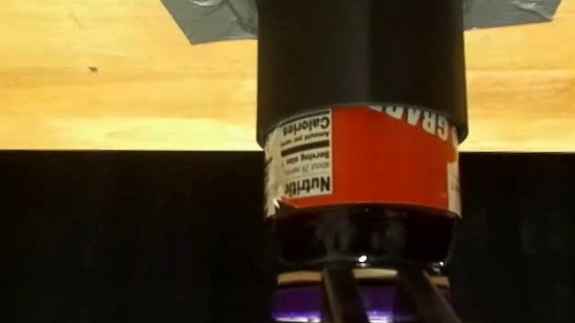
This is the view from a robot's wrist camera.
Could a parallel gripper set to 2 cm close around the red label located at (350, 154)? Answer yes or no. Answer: no
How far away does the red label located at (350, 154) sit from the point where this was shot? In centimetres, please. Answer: 22.6 cm
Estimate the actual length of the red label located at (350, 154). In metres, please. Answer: 0.068 m
